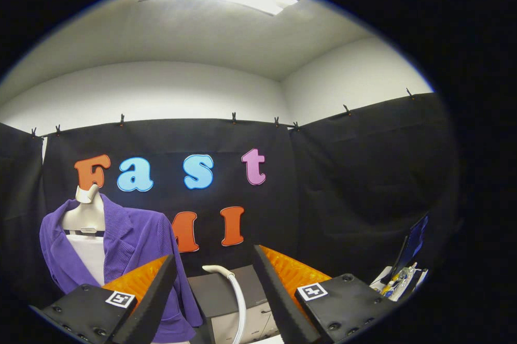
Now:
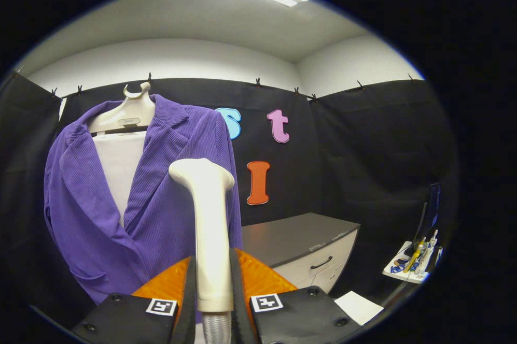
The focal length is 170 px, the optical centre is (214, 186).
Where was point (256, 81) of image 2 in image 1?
[232, 116]
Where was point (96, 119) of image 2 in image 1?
[65, 217]
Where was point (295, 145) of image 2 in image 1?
[272, 183]
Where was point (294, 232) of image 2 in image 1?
[252, 285]
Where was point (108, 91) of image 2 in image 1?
[86, 132]
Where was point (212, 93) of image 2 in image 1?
[185, 137]
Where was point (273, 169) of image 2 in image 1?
[247, 212]
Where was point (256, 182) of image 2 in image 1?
[230, 226]
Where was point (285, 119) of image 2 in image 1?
[261, 159]
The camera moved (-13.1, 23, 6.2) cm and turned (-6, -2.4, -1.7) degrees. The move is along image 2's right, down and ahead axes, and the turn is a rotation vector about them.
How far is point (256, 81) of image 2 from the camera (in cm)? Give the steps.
Match in image 1: (232, 116)
Lens distortion: too large to triangulate
Estimated depth ≈ 116.2 cm
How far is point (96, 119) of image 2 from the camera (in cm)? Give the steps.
Match in image 1: (65, 217)
Lens distortion: too large to triangulate
Estimated depth ≈ 29.4 cm
